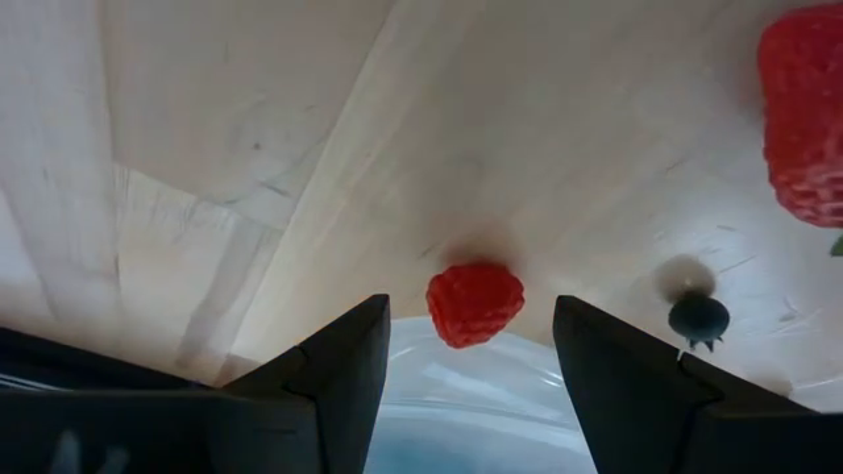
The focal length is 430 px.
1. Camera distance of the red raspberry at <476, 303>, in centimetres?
Approx. 12.7 centimetres
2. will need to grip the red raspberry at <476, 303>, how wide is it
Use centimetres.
Approx. 3.0 centimetres
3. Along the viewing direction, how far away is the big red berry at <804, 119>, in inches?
Approx. 2.6 inches
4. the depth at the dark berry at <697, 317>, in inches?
Approx. 4.9 inches
